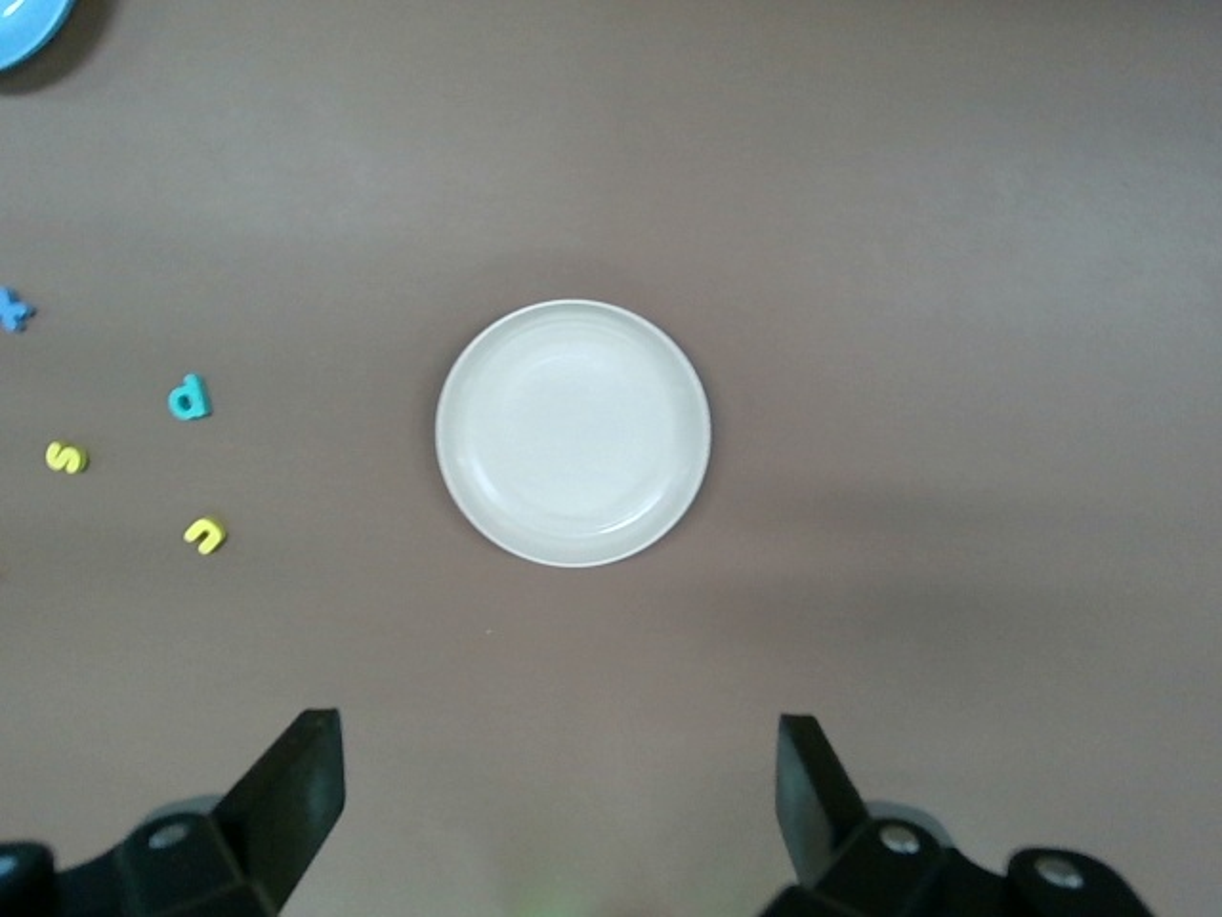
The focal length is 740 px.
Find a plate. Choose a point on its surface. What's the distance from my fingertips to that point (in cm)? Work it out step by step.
Where the fingertips would meet: pixel (567, 730), depth ≈ 16.4 cm
Plate: pixel (575, 428), depth ≈ 55.7 cm
Ahead = object depth - fingertip depth = 55.7 - 16.4 = 39.3 cm
Right of the fingertips ≈ -1.9 cm
Down from the fingertips ≈ -8.4 cm
Straight-line distance = √(ahead² + right² + down²) = √(39.3² + (-1.9)² + (-8.4)²) = 40.2 cm
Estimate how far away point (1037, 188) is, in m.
0.53
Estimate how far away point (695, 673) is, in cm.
60.5
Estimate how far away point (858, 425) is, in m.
0.56
